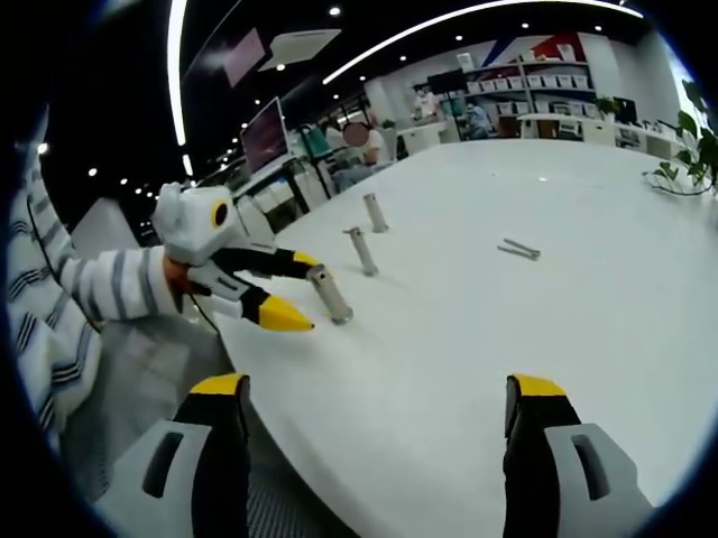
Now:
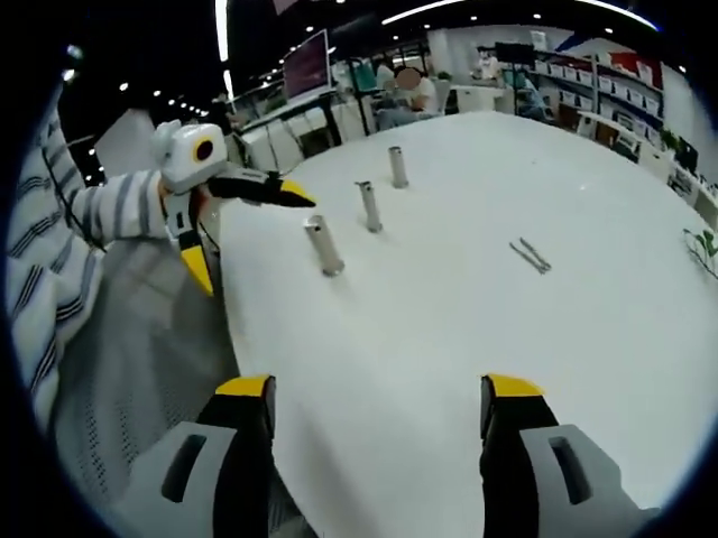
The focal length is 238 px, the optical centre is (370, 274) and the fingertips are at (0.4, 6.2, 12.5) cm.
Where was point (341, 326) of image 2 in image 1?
[367, 365]
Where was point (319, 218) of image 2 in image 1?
[321, 266]
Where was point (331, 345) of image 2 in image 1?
[362, 385]
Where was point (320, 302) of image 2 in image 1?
[337, 349]
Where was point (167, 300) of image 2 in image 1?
[171, 385]
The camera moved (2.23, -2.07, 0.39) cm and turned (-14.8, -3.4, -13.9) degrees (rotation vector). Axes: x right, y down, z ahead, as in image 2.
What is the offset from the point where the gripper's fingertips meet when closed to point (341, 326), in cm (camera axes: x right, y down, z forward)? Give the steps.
Match in image 1: (367, 365)
Lens distortion: small
With the camera's turn undone = (367, 365) rotated by (14.8, 3.4, 13.9) degrees = (368, 299)
Parallax in x = 368 - 341 = 27 px
Pixels from centre = 368 - 370 = -2 px
Depth = (focal length * move right - pixels from centre * move ahead) / parallax = (238 * 2.23 - (-2) * 0.39) / 27 = (530.74 - (-0.78)) / 27 = 531.52 / 27 = 19.7 cm
Right of the camera: about -2.5 cm
Down from the camera: about 4.5 cm
Offset = (right, down, depth) - fingertips = (-2.5, 4.5, 19.7) - (0.4, 6.2, 12.5) = (-2.9, -1.7, 7.2) cm
Between the fingers? no
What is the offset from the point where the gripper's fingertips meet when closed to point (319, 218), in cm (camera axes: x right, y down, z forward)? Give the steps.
Match in image 1: (321, 266)
Lens distortion: too large to triangulate
Depth: about 20.7 cm
Right of the camera: about -4.6 cm
Down from the camera: about -5.1 cm
Offset = (right, down, depth) - fingertips = (-4.6, -5.1, 20.7) - (0.4, 6.2, 12.5) = (-5.0, -11.3, 8.2) cm
Between the fingers? no
